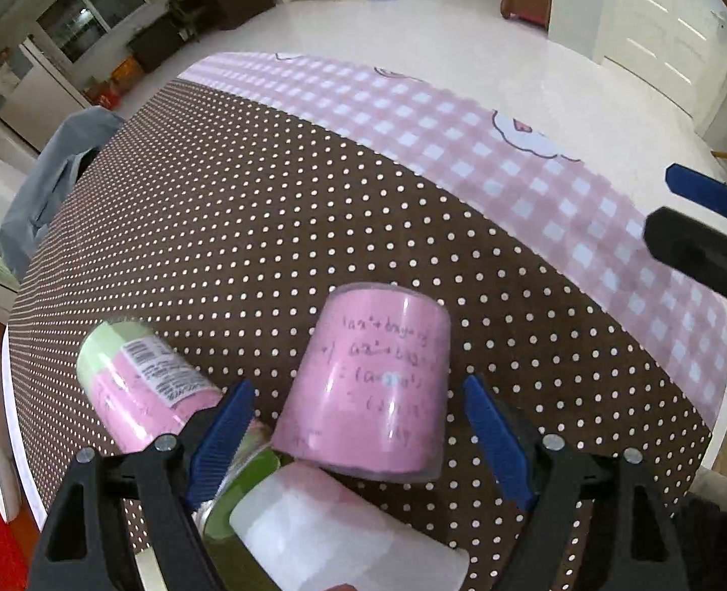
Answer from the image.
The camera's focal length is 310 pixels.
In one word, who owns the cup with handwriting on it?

Unknown; the photo cannot tell.

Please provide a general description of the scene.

Several cup-like objects rest on a patterned table covering in an indoor room, with gripper fingers visible at the edges of the view. A pale floor and parts of the room's furnishings can be seen beyond the table.

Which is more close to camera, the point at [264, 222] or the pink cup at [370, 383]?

That's the pink cup.

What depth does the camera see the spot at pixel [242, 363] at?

17.3 centimeters or so.

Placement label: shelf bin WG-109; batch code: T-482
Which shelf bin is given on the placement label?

Shelf bin WG-109

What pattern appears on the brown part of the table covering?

It is covered with small, light-coloured polka dots.

